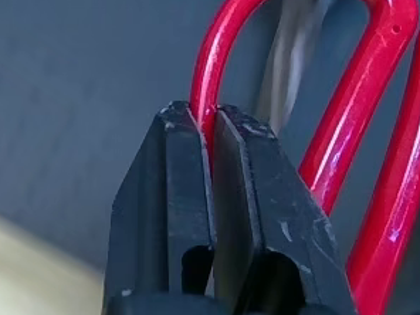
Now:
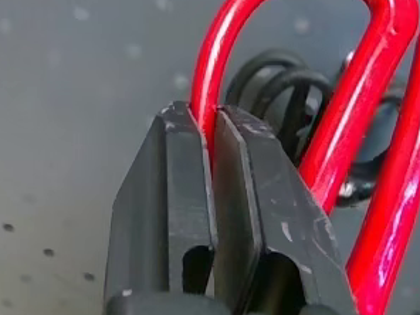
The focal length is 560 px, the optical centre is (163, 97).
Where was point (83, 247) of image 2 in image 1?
[108, 81]
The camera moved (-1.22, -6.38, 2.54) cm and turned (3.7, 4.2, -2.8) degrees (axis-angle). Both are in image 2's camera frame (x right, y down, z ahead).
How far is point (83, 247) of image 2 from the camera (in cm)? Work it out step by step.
Match in image 1: (108, 81)
Lens distortion: small
Corrected for the turn = (108, 81) rotated by (-3.7, -4.2, 2.8) degrees = (66, 113)
Shift in y = 113 − 247 = -134 px
Pixels from centre = 113 − 97 = 16 px
Depth = (focal length × move down − pixels from centre × move ahead) ÷ shift = (560 × (-6.38) − 16 × 2.54) ÷ (-134) = (-3572.8 − 40.64) ÷ (-134) = -3613.44 ÷ (-134) = 27.0 cm
